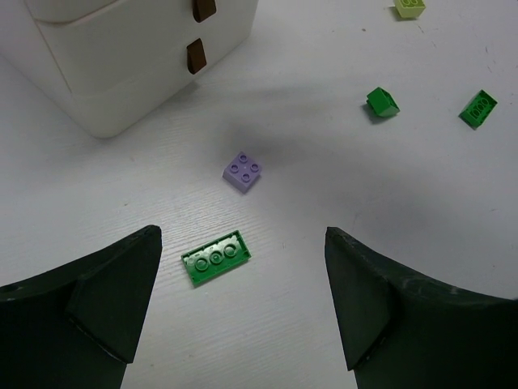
[request] Going straight to the small green brick @ (x=225, y=253) from the chunkier dark green brick @ (x=380, y=100), does the wrist move toward the image's left or right side?
[reply] left
[request] Which half of a non-mirrored copy of this photo contains the chunkier dark green brick @ (x=380, y=100), right or left?
[reply] right
